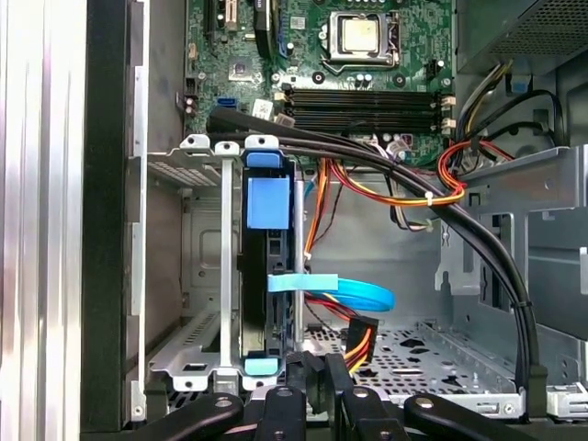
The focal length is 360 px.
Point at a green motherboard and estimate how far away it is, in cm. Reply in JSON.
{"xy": [225, 63], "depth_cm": 32.6}
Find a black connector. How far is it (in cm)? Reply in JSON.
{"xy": [360, 323], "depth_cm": 19.4}
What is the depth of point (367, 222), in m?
0.345
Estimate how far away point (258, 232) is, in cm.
18.9
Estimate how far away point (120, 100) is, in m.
0.166
